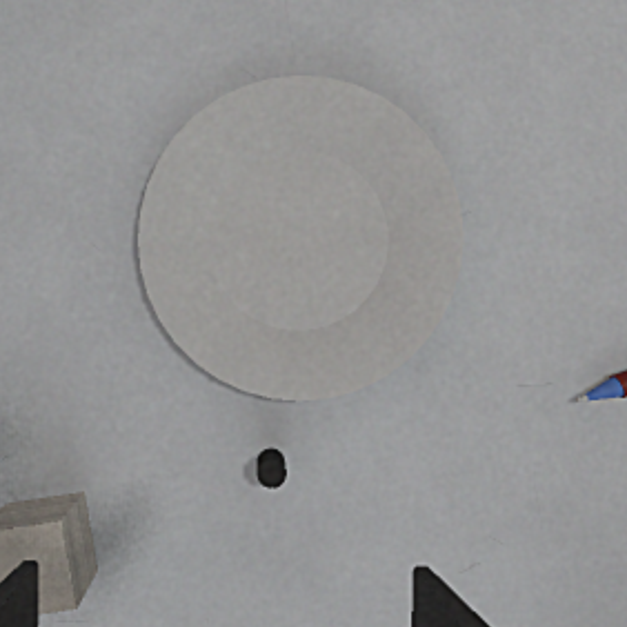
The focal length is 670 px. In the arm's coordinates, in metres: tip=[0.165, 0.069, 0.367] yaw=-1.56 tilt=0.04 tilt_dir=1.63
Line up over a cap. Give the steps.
Cap: at (270, 468)
Going straight down, the gripper lands at: (246, 390)
Offset right in the image ≈ 0.016 m
Offset up in the image ≈ -0.046 m
Image right, in the arm's axes = (cos(yaw), sin(yaw)) = (cos(-1.56), sin(-1.56)) = (0.011, -1.000)
Image up, in the arm's axes = (-sin(yaw), cos(yaw)) = (1.000, 0.011)
Move = offset right × image right + offset up × image up = 0.016 × (0.011, -1.000) + (-0.046) × (1.000, 0.011) = (-0.046, -0.017) m
New position = tip + move = (0.165, 0.069) + (-0.046, -0.017) = (0.119, 0.052) m
Distance to move = √((-0.046)² + (-0.017)²) = 0.049 m
Already lined up (within 0.02 m)? 0.049 ≥ 0.02, so no
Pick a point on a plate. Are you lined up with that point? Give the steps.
Plate: at (301, 239)
Going straight down, the gripper lands at: (246, 390)
Offset right in the image ≈ 0.034 m
Offset up in the image ≈ 0.096 m
Image right, in the arm's axes = (cos(yaw), sin(yaw)) = (cos(-1.56), sin(-1.56)) = (0.011, -1.000)
Image up, in the arm's axes = (-sin(yaw), cos(yaw)) = (1.000, 0.011)
Move = offset right × image right + offset up × image up = 0.034 × (0.011, -1.000) + 0.096 × (1.000, 0.011) = (0.096, -0.033) m
New position = tip + move = (0.165, 0.069) + (0.096, -0.033) = (0.261, 0.036) m
Distance to move = √(0.096² + (-0.033)²) = 0.102 m
Lined up (within 0.02 m)? 0.102 ≥ 0.02, so no
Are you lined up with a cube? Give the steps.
Cube: at (43, 539)
Going straight down, the gripper lands at: (246, 390)
Offset right in the image ≈ -0.117 m
Offset up in the image ≈ -0.084 m
Image right, in the arm's axes = (cos(yaw), sin(yaw)) = (cos(-1.56), sin(-1.56)) = (0.011, -1.000)
Image up, in the arm's axes = (-sin(yaw), cos(yaw)) = (1.000, 0.011)
Move = offset right × image right + offset up × image up = -0.117 × (0.011, -1.000) + (-0.084) × (1.000, 0.011) = (-0.085, 0.116) m
New position = tip + move = (0.165, 0.069) + (-0.085, 0.116) = (0.080, 0.185) m
Distance to move = √((-0.085)² + 0.116²) = 0.144 m
Lined up (within 0.02 m)? 0.144 ≥ 0.02, so no
